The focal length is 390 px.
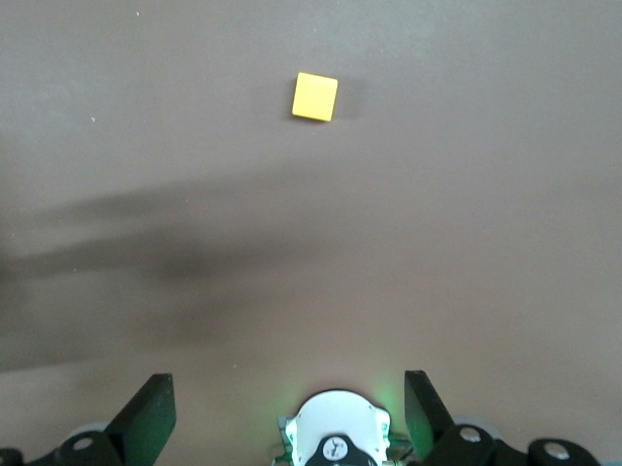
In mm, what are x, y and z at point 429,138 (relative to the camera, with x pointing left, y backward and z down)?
(-165, -546, -133)

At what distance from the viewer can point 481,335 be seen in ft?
2.14

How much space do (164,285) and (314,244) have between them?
0.823 ft

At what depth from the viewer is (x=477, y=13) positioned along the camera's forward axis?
0.49 meters

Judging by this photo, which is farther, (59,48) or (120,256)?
(120,256)

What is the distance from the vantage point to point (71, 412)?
721 mm

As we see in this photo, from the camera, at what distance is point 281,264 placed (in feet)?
2.02

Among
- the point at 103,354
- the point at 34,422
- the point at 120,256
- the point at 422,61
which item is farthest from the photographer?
the point at 34,422

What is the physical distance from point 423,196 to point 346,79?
7.79 inches

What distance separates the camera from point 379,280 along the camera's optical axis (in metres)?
0.62

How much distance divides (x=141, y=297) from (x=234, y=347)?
175 mm

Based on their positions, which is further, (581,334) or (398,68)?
(581,334)

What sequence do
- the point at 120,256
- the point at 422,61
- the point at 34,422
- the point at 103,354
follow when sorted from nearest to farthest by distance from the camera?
the point at 422,61 → the point at 120,256 → the point at 103,354 → the point at 34,422

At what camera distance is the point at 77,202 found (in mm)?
585

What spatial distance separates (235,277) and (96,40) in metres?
0.38

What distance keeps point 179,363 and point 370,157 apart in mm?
473

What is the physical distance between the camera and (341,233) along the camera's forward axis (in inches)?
23.44

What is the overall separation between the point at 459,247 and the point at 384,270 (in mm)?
120

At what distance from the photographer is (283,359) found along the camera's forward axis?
0.68 metres

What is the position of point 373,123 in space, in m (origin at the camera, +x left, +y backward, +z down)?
(-0.086, -0.541, -0.152)

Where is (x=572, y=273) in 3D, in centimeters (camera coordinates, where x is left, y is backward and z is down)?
(-41.6, -61.2, 6.3)

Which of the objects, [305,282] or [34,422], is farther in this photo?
[34,422]

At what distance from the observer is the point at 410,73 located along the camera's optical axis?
0.52 meters
